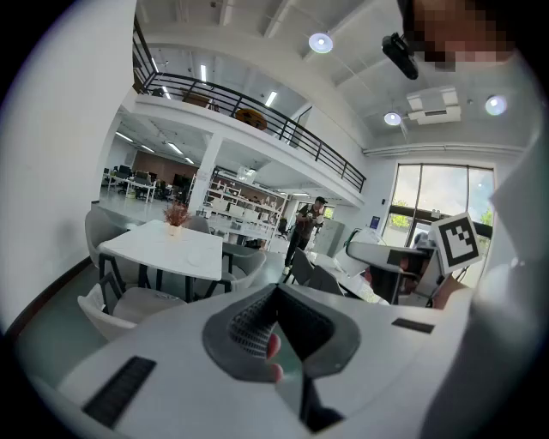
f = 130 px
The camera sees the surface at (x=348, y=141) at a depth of 391.3 centimeters.
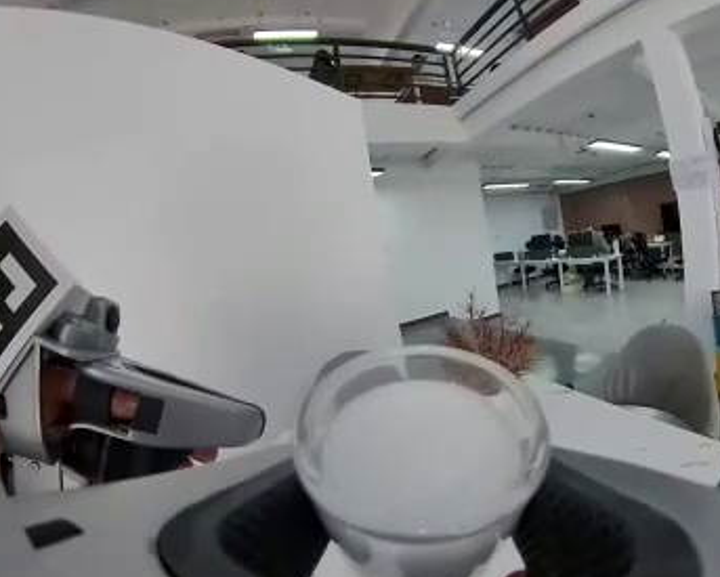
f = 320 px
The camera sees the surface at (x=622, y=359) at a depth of 77.8 centimeters.
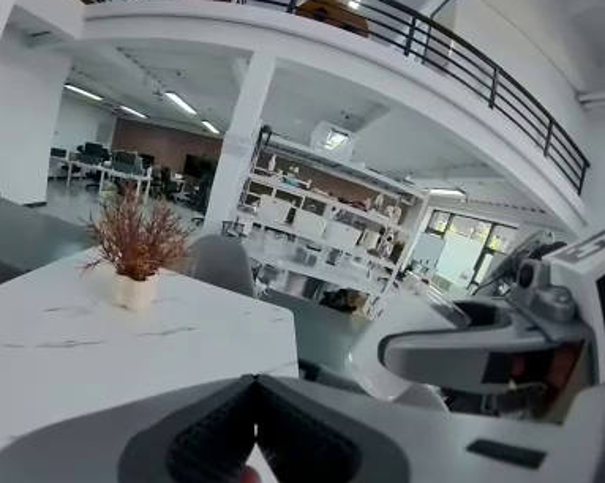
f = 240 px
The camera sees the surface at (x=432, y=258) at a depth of 507.9 centimeters.
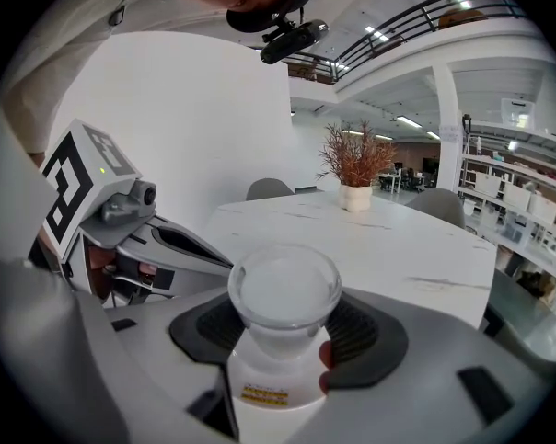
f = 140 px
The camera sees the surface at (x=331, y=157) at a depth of 38.2 centimeters.
